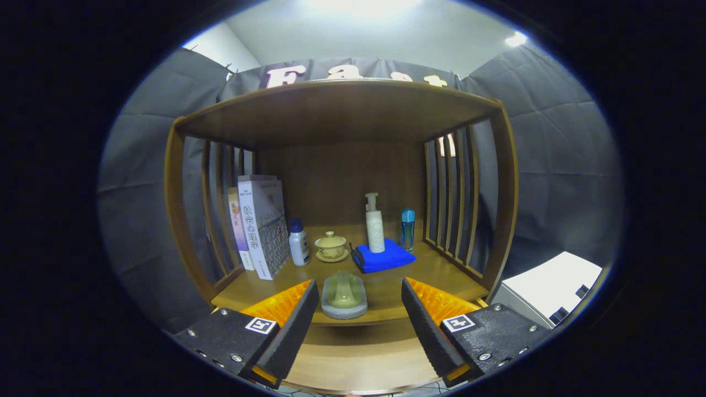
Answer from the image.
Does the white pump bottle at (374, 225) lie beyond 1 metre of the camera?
No.
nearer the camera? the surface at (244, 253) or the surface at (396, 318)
surface at (396, 318)
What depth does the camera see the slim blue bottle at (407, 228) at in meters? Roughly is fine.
0.46
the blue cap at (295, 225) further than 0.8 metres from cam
No.
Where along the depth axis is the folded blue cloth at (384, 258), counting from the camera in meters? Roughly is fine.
0.42
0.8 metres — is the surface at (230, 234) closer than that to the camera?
Yes.
